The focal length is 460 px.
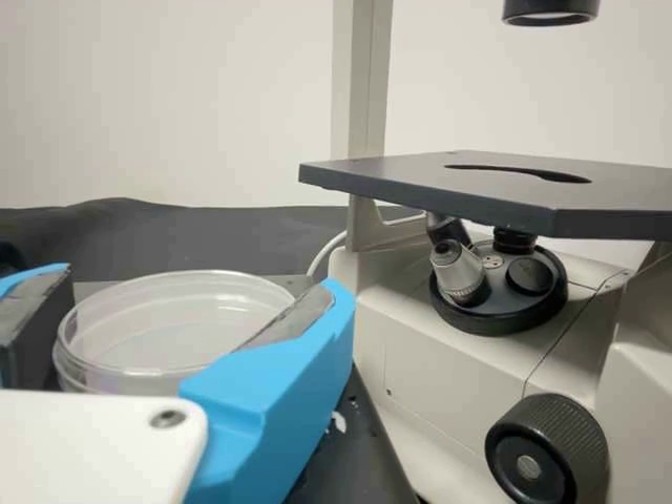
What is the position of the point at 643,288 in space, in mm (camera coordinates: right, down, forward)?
(123, 15, 185)

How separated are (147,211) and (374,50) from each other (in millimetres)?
385

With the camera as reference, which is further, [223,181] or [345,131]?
[223,181]

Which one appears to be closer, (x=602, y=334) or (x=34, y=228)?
(x=602, y=334)

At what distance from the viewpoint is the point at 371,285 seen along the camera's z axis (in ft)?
0.920

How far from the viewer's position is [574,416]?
184 millimetres

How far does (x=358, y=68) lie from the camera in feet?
1.021

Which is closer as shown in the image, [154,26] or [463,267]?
[463,267]

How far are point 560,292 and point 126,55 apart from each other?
870mm

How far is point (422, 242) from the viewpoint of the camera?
29.9 cm

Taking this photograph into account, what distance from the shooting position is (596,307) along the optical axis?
224 millimetres

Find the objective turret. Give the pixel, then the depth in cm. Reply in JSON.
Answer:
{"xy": [492, 278], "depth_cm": 22.9}

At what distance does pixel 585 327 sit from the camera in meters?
0.218

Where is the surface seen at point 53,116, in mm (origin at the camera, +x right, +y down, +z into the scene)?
(-543, -259, 886)

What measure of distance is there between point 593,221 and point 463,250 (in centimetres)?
7.3

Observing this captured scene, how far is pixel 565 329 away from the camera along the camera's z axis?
0.723 ft

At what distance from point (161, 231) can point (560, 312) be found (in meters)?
0.437

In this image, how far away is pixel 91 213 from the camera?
55.8 cm
